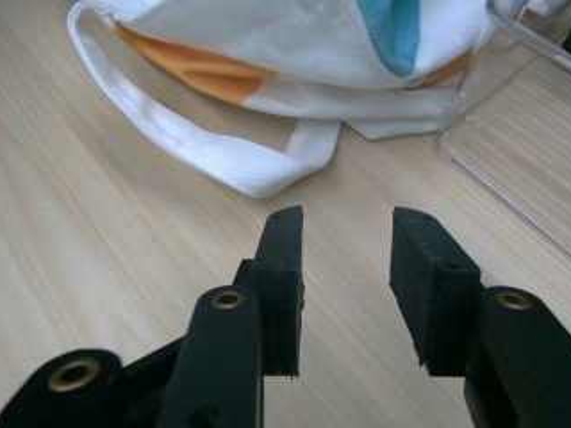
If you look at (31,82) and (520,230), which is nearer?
(520,230)

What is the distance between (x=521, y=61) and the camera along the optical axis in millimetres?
208

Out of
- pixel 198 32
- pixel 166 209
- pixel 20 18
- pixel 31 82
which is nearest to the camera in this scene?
pixel 198 32

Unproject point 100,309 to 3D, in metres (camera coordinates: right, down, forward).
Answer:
(-0.078, 0.040, 0.170)

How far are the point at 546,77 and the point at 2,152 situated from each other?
0.971 feet

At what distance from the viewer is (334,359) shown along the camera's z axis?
0.495 ft

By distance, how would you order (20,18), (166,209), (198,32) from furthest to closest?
(20,18) > (166,209) > (198,32)

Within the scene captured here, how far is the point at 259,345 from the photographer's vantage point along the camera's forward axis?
6.1cm

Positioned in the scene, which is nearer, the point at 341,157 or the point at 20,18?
the point at 341,157

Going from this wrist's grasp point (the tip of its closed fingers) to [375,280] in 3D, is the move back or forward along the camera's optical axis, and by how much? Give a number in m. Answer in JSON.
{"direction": "forward", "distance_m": 0.052}

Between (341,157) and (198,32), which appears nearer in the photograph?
(198,32)

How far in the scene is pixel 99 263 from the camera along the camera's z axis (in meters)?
0.180

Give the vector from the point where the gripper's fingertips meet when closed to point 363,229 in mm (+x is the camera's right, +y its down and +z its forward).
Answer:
(18, 0, 63)

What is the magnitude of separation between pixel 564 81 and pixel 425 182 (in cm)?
10.6

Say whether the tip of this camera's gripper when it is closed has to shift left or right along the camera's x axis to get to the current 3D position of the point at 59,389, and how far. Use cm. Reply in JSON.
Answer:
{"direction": "left", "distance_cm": 4.9}

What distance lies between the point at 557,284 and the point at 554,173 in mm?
56

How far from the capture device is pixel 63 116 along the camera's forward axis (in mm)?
222

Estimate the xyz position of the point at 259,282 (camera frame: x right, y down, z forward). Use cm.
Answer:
(-0.5, 1.3, 7.6)

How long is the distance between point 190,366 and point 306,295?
0.363ft

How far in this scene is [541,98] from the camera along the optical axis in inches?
7.73

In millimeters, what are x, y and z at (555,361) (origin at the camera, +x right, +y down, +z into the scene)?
(39, 21, 53)

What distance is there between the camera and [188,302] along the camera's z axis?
0.167 meters

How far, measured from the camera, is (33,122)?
222 millimetres

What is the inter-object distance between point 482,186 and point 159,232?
15.3 cm

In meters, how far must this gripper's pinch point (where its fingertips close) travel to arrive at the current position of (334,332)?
0.061

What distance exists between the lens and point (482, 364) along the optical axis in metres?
0.067

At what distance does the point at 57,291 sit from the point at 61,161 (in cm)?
7.1
